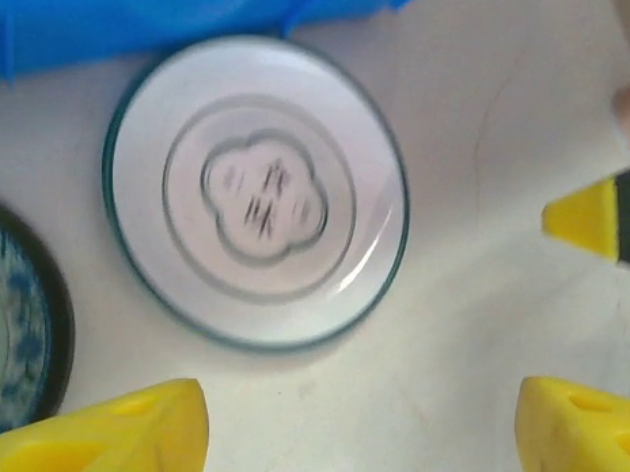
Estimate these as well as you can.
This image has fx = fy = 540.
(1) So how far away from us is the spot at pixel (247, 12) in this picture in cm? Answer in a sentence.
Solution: From where the picture was taken, the spot at pixel (247, 12) is about 28.3 cm away.
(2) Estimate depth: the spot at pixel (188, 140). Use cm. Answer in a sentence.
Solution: The image puts the spot at pixel (188, 140) at a depth of 29.1 cm.
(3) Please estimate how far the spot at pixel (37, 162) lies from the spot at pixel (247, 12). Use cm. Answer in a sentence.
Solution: The real-world distance between the spot at pixel (37, 162) and the spot at pixel (247, 12) is approximately 12.9 cm.
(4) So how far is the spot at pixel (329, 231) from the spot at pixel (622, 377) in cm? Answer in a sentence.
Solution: The direct distance between the spot at pixel (329, 231) and the spot at pixel (622, 377) works out to 30.8 cm.
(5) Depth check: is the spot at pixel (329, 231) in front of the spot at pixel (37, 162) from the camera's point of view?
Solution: no
